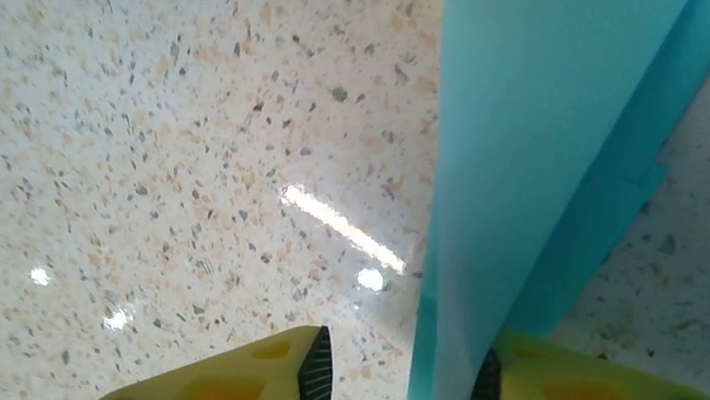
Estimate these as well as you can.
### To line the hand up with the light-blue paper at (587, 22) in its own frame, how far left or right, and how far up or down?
Right 32 millimetres / up 57 millimetres

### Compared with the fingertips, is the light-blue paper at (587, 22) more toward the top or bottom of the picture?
Top

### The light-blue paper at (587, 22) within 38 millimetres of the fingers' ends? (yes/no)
No

